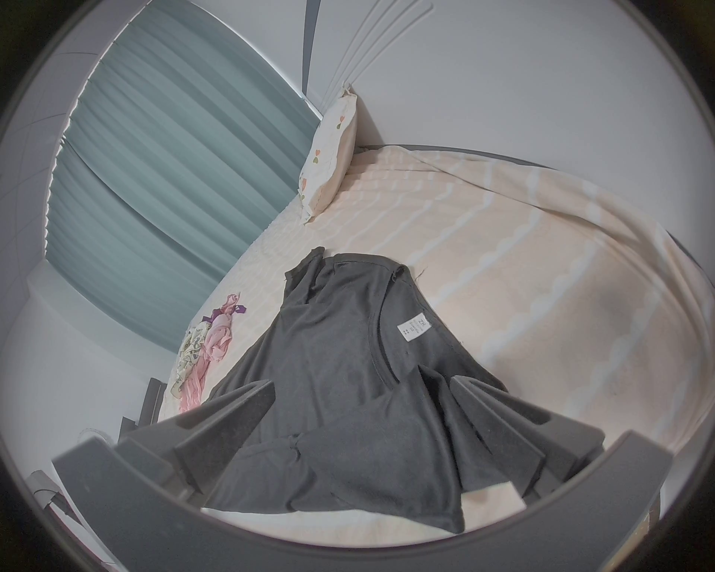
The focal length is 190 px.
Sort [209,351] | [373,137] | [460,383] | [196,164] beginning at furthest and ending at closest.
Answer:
1. [196,164]
2. [373,137]
3. [209,351]
4. [460,383]

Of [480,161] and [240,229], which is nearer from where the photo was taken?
[480,161]

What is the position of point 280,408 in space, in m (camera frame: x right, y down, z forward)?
(-0.110, 0.175, 0.238)

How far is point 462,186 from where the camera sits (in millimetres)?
266

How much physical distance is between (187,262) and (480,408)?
210.0cm

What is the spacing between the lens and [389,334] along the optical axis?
207 mm

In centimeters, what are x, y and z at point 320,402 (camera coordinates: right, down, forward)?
(-4.2, 13.6, 20.3)

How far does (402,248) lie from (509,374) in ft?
0.70

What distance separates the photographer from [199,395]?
0.46m

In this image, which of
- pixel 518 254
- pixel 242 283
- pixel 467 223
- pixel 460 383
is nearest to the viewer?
pixel 460 383

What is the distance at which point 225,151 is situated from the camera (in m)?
1.05

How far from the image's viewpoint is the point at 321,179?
53.0cm

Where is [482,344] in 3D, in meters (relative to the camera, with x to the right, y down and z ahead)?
(0.108, 0.050, 0.143)

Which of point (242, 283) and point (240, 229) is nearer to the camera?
point (242, 283)

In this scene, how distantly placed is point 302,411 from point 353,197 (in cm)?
49.7

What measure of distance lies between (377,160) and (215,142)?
1.32 m

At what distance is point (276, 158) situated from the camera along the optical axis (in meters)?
1.22

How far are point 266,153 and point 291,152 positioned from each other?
192 millimetres

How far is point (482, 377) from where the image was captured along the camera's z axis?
0.12 metres

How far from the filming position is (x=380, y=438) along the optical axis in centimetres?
13.8

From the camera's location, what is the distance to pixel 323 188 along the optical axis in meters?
0.54

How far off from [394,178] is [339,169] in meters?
0.20

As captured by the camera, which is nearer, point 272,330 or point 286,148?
point 272,330
